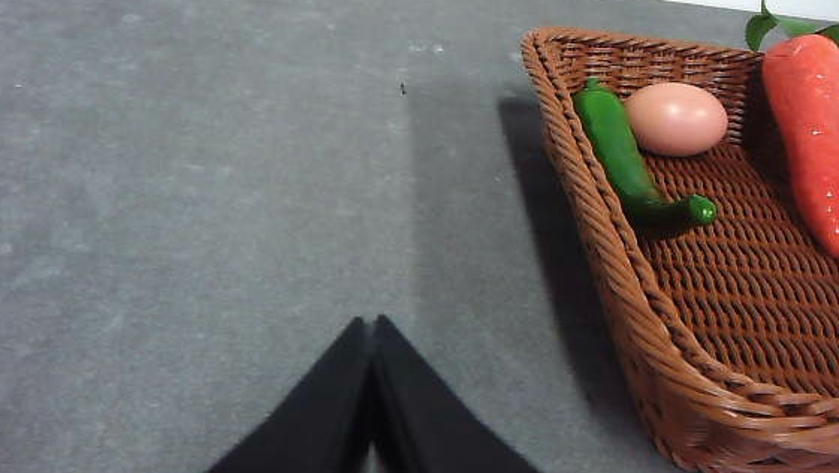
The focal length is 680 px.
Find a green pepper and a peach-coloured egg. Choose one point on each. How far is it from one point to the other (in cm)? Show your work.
Green pepper: pixel (625, 159), depth ≈ 35.0 cm
Peach-coloured egg: pixel (676, 117), depth ≈ 39.0 cm
Offset across the image ≈ 5.0 cm
Depth offset = 39.0 − 35.0 = 4.0 cm
Distance = √(offset across the image² + depth offset²) = √(5.0² + 4.0²) = 6.4 cm
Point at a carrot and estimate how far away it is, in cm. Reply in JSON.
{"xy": [806, 133], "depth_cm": 37.2}
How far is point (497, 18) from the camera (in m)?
0.620
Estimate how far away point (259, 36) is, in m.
0.525
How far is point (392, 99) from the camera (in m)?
0.462
